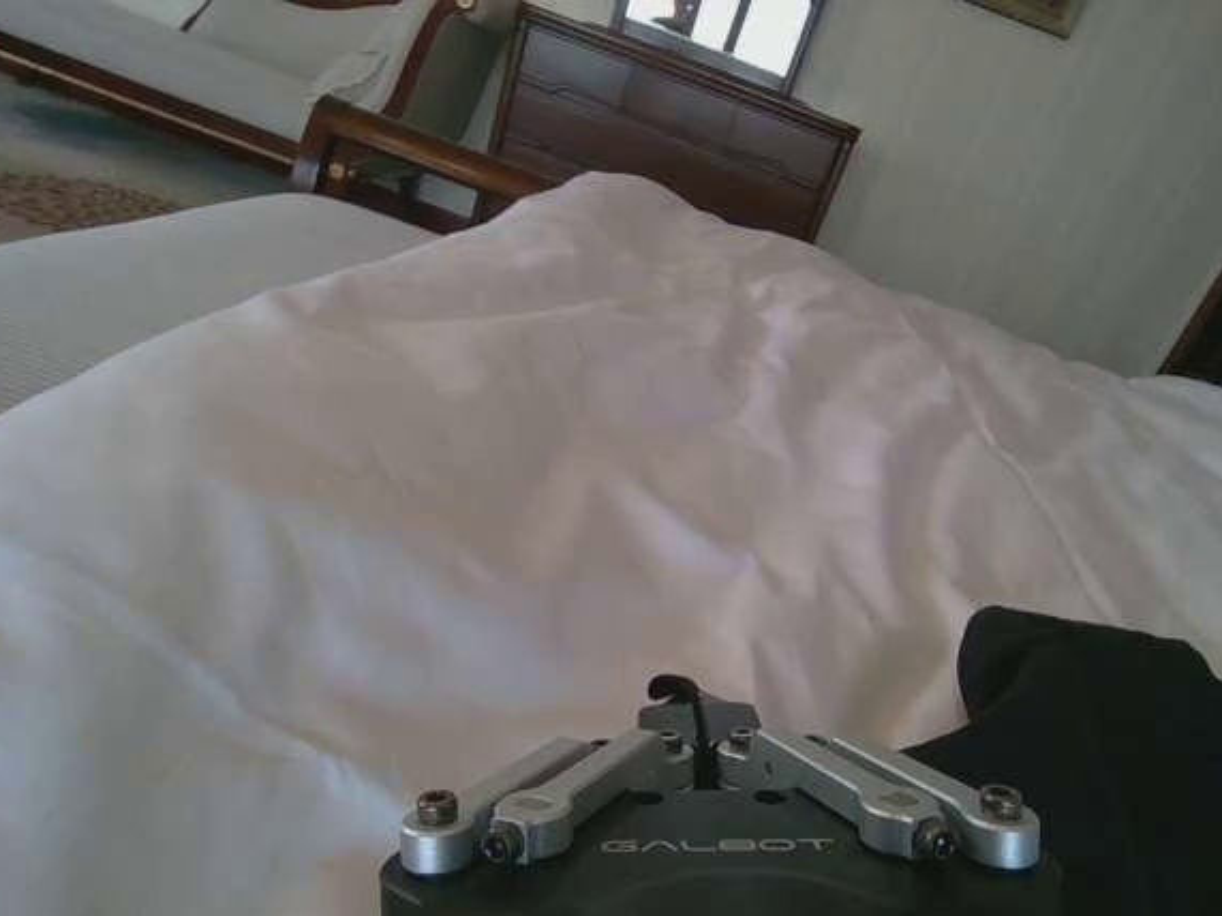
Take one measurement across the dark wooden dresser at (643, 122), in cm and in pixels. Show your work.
True size ≈ 113.2 cm
Endpoints: (505, 80), (837, 182)
Size in the image = √((837 - 505)² + (182 - 80)²) = 347 px
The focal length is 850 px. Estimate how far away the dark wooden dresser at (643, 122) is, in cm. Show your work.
Depth = focal length · true size / size in the image = 850 · 113.2 / 347 = 277.3 cm
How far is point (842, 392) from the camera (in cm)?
66.6
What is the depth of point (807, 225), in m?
2.84
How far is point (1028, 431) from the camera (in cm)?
77.7
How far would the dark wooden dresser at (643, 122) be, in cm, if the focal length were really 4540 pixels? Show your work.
Depth = focal length · true size / size in the image = 4540 · 113.2 / 347 = 1481.1 cm
